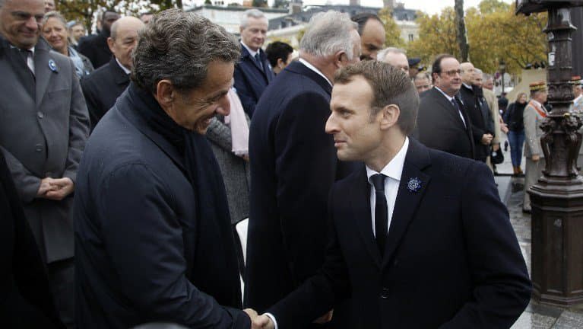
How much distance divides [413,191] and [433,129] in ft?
14.3

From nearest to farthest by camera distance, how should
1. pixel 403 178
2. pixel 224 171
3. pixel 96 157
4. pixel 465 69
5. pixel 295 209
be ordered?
pixel 96 157, pixel 403 178, pixel 295 209, pixel 224 171, pixel 465 69

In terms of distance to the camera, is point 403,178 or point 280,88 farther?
point 280,88

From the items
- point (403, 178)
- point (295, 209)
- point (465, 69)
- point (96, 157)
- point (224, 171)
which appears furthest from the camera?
point (465, 69)

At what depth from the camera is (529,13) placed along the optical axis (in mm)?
5016

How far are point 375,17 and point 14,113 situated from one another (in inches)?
123

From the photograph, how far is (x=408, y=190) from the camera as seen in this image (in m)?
2.11

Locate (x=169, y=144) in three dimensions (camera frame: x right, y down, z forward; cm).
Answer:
(-44, -7, 191)

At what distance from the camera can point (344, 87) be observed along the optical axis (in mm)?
2260

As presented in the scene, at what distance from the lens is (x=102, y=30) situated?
7.01 meters

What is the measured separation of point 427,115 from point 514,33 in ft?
120

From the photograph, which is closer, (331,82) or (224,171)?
(331,82)

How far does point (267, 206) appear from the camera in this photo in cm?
292

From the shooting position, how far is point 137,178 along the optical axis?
1688 millimetres

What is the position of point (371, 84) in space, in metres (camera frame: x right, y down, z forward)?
(0.33, -0.33, 2.20)

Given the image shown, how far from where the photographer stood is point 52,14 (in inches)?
217

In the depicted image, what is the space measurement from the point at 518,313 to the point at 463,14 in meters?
17.5

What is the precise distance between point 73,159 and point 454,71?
4686 millimetres

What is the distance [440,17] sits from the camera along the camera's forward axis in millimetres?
43531

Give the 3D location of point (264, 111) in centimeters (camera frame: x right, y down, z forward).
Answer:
(-15, -29, 297)

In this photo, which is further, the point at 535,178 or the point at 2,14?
the point at 535,178

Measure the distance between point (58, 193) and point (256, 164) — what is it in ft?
4.01

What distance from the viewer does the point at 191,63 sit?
183 cm
